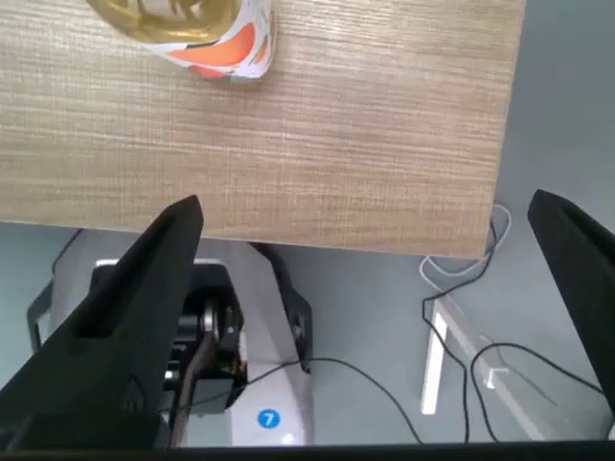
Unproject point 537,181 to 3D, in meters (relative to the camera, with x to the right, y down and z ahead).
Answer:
(0.578, -0.124, 1.012)

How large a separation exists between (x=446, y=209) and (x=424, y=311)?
86.8 cm

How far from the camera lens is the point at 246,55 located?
0.668ft

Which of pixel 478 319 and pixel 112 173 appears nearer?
pixel 112 173

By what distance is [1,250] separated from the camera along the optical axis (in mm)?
1061

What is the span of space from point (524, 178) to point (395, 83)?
2.863 feet

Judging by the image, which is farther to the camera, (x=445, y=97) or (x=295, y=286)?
(x=295, y=286)

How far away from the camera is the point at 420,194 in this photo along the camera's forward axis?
0.974 feet

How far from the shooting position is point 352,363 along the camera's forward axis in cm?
113.9

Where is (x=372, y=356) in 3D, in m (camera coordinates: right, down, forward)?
(0.179, 0.347, 1.136)

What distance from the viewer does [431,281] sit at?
1089 mm

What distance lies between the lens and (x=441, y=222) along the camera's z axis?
0.300 meters

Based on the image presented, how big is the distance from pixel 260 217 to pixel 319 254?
782 millimetres

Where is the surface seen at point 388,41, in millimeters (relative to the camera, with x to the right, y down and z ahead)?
(55, -128, 279)

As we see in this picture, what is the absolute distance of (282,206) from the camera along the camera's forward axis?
0.300 metres

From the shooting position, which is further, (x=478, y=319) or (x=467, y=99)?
(x=478, y=319)

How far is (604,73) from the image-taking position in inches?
37.77

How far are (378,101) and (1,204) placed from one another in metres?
0.274

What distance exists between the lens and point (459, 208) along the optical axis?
29.8 cm

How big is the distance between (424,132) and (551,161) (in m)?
0.890

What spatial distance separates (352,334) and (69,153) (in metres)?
0.938
